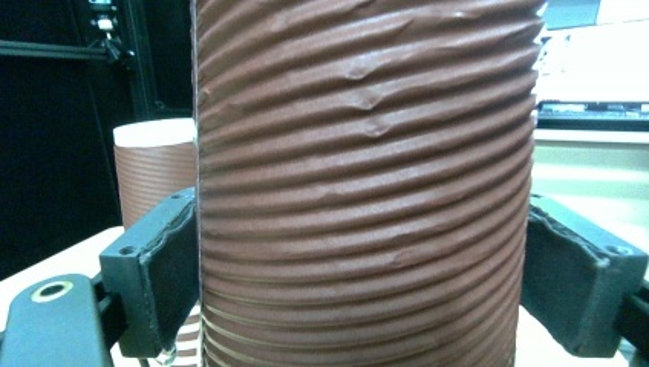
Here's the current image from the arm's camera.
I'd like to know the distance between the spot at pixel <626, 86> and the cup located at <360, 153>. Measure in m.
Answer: The distance is about 2.07 m.
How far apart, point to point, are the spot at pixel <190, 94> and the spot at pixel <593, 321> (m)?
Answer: 1.55 m
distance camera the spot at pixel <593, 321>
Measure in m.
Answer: I'd estimate 0.06 m.
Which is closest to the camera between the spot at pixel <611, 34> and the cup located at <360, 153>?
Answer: Should be the cup located at <360, 153>.
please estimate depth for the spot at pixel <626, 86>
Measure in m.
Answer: The camera is 1.52 m from the spot at pixel <626, 86>.
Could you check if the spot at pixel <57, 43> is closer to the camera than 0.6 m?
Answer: No
